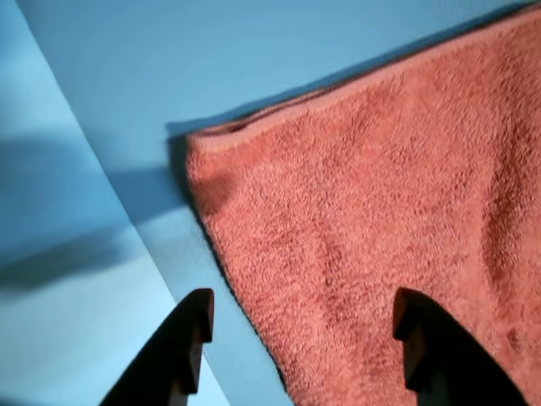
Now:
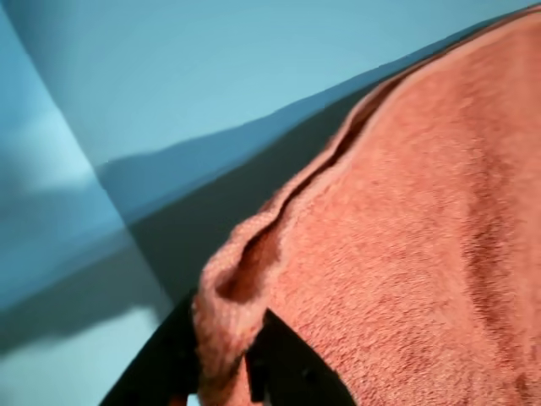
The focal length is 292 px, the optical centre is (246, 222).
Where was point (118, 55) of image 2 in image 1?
out of view
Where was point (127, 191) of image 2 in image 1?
[84, 101]
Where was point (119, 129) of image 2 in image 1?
[78, 31]
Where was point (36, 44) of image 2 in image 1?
out of view
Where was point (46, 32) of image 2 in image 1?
out of view
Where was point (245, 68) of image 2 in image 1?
out of view
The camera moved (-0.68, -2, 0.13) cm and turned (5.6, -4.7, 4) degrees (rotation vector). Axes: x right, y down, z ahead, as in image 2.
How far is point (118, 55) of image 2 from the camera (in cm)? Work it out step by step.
Match in image 1: out of view, so can't triangulate
Depth ≈ 12.6 cm
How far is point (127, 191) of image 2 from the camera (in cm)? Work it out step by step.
Match in image 1: (84, 101)
Lens distortion: small
Corrected for the turn = (84, 101) rotated by (-5.6, 4.7, -4) degrees = (112, 147)
Shift in y = 147 − 191 = -44 px
Pixels from centre = 147 − 222 = -75 px
Depth = (focal length × move down − pixels from centre × move ahead) ÷ shift = (292 × (-2) − (-75) × 0.13) ÷ (-44) = (-584 − (-9.75)) ÷ (-44) = -574.25 ÷ (-44) = 13.1 cm
